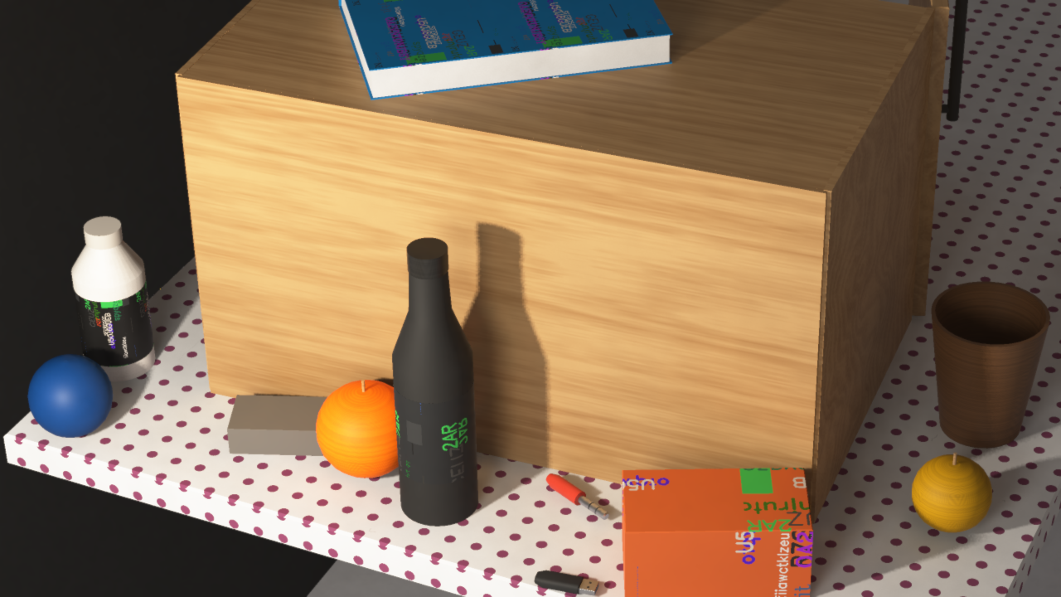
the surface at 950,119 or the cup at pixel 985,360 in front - the cup at pixel 985,360
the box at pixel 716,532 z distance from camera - 1.84 m
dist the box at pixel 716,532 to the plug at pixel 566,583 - 0.12 m
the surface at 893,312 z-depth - 2.09 m
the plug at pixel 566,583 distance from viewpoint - 1.88 m
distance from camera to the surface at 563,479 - 1.98 m
